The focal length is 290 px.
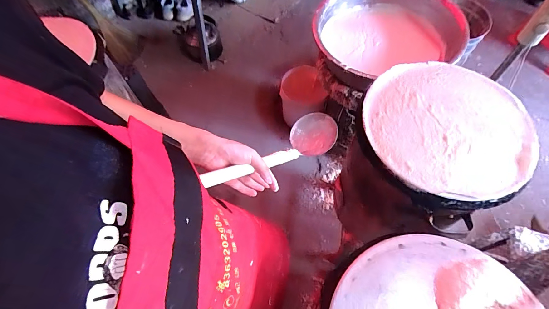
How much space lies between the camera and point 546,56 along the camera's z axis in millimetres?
1949

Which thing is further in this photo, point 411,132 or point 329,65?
point 329,65

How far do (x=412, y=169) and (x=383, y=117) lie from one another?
0.474ft

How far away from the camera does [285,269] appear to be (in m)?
0.833

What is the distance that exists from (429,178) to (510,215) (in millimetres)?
1253

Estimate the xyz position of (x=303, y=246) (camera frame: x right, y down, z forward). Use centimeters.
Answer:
(13.7, 44.0, 138.8)

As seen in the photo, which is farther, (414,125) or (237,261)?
(414,125)

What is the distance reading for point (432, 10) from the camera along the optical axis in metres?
1.150

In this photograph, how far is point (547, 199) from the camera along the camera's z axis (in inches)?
58.67

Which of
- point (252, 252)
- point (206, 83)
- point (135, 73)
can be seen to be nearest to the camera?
point (252, 252)

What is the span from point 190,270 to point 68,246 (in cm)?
13.3

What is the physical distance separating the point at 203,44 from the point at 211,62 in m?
0.126

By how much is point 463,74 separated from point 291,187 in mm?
967

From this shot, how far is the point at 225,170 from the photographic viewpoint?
0.439 metres

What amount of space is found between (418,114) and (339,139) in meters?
0.800

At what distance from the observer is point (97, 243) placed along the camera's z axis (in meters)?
0.231

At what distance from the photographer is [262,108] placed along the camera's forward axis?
1859mm

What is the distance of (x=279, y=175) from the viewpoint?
158.7 centimetres

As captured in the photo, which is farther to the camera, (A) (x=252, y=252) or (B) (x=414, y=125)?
(B) (x=414, y=125)

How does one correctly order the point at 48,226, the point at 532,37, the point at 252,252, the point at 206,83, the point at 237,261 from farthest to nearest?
the point at 206,83 > the point at 532,37 > the point at 252,252 > the point at 237,261 > the point at 48,226

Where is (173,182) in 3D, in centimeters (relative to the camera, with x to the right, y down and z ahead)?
(-10.3, 2.9, 29.7)

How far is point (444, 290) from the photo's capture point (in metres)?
0.499

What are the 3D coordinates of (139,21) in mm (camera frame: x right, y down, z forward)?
(-1062, -1044, 2291)
